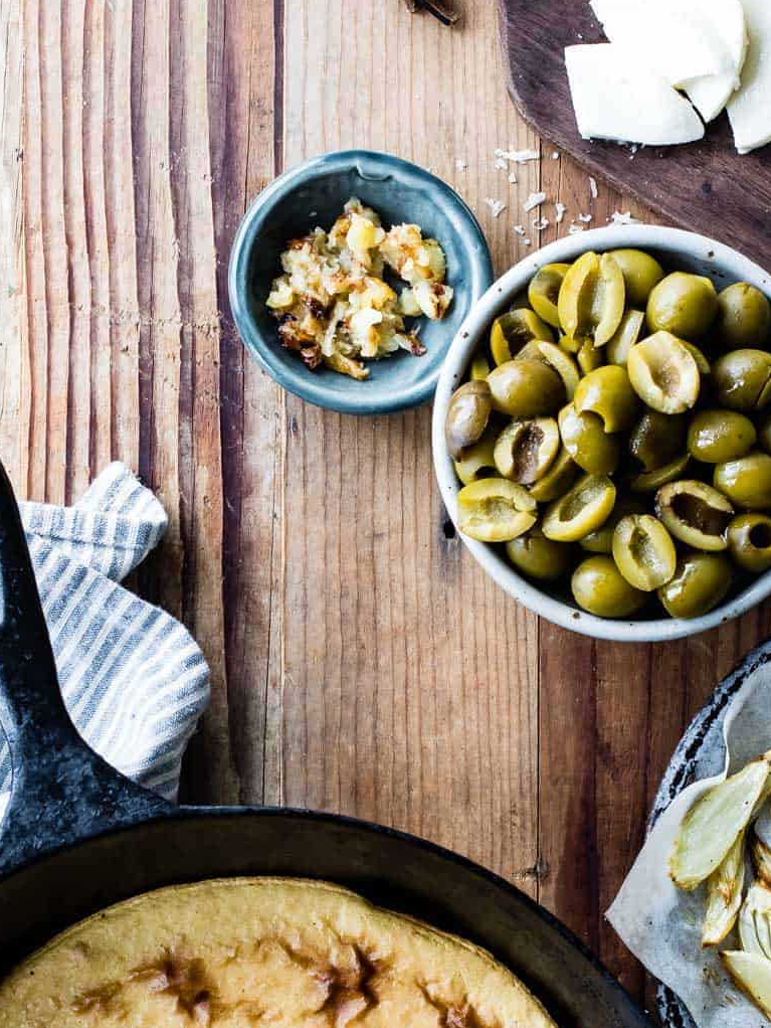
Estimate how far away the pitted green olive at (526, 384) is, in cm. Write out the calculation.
Edges: (487, 388), (564, 388)
Real size ≈ 2.3 cm
Apparent size = 564 - 487 = 77 px
Focal length ≈ 2870 px
Depth = focal length * real size / apparent size = 2870 * 2.3 / 77 = 85.7 cm
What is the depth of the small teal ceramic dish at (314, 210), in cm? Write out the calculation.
Edges: (227, 282), (493, 282)
Real size ≈ 8.4 cm
Apparent size = 493 - 227 = 266 px
Depth = focal length * real size / apparent size = 2870 * 8.4 / 266 = 90.6 cm
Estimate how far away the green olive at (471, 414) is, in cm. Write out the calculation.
Edges: (472, 380), (456, 459)
Real size ≈ 2.5 cm
Apparent size = sqrt((472 - 456)^2 + (459 - 380)^2) = 81 px
Depth = focal length * real size / apparent size = 2870 * 2.5 / 81 = 88.6 cm
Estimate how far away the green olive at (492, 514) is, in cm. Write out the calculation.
Edges: (456, 509), (538, 509)
Real size ≈ 2.5 cm
Apparent size = 538 - 456 = 82 px
Depth = focal length * real size / apparent size = 2870 * 2.5 / 82 = 87.5 cm
